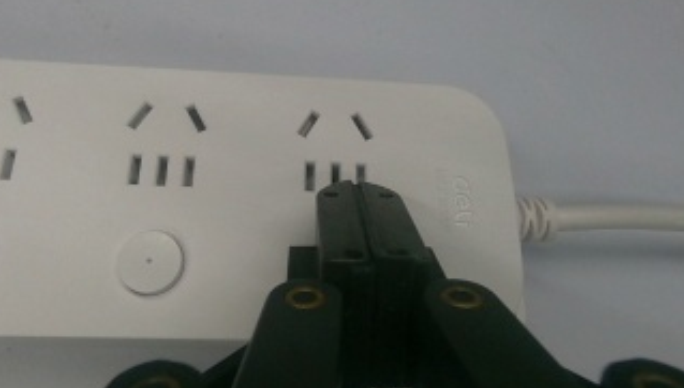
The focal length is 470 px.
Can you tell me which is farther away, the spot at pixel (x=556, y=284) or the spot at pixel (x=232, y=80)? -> the spot at pixel (x=556, y=284)
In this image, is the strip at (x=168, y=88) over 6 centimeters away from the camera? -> yes
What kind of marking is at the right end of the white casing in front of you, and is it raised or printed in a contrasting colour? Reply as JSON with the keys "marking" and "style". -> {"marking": "brand lettering", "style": "raised"}
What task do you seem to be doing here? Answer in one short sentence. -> I seem to be reaching toward a power strip with my gripper closed, perhaps to press or touch it.
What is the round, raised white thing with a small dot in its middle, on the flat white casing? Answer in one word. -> Button
